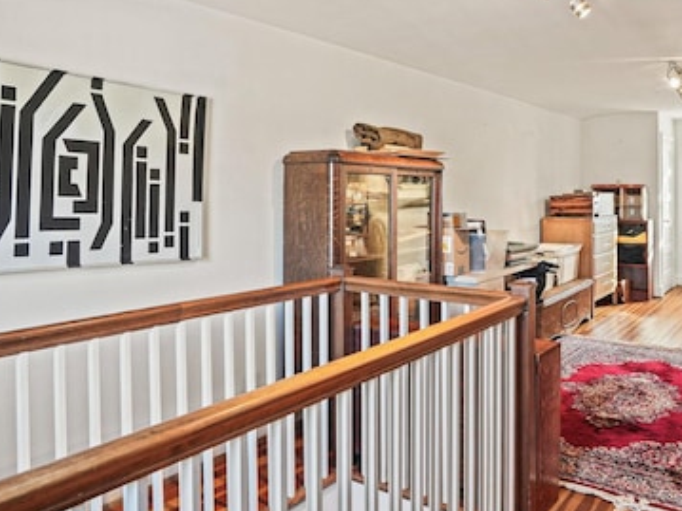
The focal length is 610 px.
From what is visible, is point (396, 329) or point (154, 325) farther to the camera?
point (396, 329)

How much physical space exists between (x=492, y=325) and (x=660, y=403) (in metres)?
2.38

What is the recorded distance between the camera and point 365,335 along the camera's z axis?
2.78 m

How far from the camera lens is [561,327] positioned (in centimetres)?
546

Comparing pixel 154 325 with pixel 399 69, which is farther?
pixel 399 69

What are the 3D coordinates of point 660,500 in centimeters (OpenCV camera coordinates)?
(139, 105, 268)

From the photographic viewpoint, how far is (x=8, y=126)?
7.88ft

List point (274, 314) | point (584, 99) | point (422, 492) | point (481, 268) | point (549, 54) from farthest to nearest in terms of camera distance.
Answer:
point (584, 99), point (481, 268), point (549, 54), point (274, 314), point (422, 492)

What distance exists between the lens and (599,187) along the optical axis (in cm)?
737

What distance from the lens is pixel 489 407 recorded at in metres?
2.09

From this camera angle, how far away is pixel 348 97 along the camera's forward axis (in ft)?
13.1

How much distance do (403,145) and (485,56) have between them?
2.74 ft

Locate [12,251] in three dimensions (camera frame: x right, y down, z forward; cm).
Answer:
(-128, -2, 246)

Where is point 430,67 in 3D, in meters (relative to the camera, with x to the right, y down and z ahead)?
(0.68, -1.42, 4.49)

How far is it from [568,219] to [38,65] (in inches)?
220

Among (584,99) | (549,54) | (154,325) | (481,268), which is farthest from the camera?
(584,99)

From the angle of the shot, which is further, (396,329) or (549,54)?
(549,54)

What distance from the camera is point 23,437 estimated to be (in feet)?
6.53

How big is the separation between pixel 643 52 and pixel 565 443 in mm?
2602

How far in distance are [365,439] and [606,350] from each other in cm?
395

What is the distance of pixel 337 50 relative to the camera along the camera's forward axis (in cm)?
385

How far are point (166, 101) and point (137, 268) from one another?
31.3 inches

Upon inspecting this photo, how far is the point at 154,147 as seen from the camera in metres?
2.87
